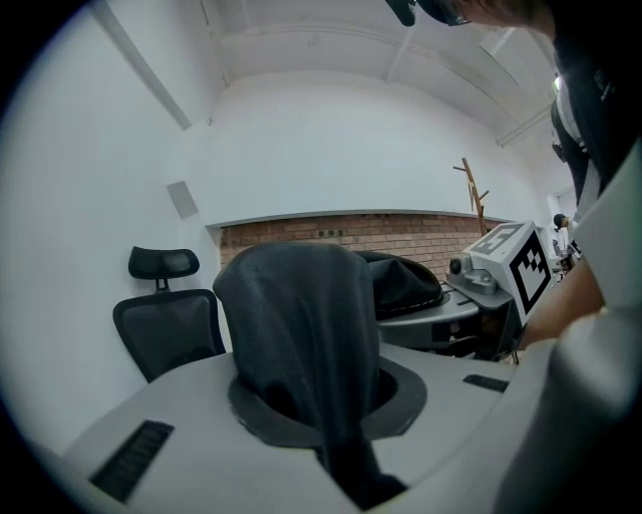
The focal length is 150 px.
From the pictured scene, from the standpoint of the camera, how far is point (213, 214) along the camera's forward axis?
814 millimetres

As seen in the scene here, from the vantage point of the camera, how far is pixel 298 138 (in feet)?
2.68

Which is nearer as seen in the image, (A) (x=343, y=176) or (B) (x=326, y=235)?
(A) (x=343, y=176)

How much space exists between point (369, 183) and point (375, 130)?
445mm

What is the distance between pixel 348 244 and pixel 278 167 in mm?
682

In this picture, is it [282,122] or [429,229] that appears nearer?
[282,122]

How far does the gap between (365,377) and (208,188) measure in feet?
3.81

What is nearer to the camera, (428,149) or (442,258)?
(428,149)

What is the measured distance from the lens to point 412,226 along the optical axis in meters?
1.10

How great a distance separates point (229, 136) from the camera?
2.542ft

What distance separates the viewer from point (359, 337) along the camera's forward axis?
68 millimetres

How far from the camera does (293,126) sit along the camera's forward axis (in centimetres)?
80.8

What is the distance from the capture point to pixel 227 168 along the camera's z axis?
79.1cm

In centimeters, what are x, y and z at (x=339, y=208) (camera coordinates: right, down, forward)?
(10.7, -29.9, 87.2)

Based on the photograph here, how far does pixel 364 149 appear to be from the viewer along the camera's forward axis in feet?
2.80

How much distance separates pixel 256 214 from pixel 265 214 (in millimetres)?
56

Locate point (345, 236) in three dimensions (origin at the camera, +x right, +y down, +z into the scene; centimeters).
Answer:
(16.9, -15.6, 105.2)
